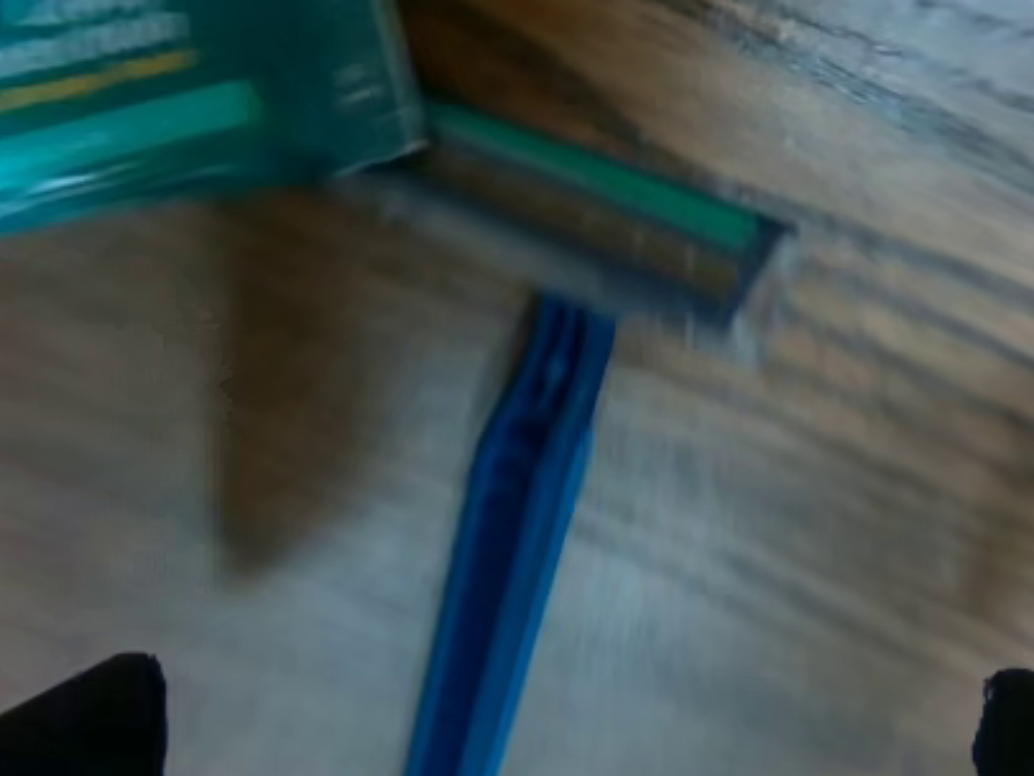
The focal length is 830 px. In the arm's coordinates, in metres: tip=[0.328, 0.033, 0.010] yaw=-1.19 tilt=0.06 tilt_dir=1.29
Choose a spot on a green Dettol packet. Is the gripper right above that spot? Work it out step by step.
Green Dettol packet: pixel (16, 82)
Spot straight below the gripper: (574, 611)
Error right in the picture ≈ -0.049 m
Error up in the picture ≈ 0.066 m
Picture right, in the arm's axes = (cos(yaw), sin(yaw)) = (cos(-1.19), sin(-1.19)) = (0.372, -0.928)
Picture up, in the arm's axes = (-sin(yaw), cos(yaw)) = (0.928, 0.372)
Move = error right × picture right + error up × picture up = -0.049 × (0.372, -0.928) + 0.066 × (0.928, 0.372) = (0.043, 0.070) m
Target = tip + move = (0.328, 0.033) + (0.043, 0.070) = (0.371, 0.103) m
Distance to move = √(0.043² + 0.070²) = 0.082 m
Lined up (within 0.02 m)? 0.082 ≥ 0.02, so no
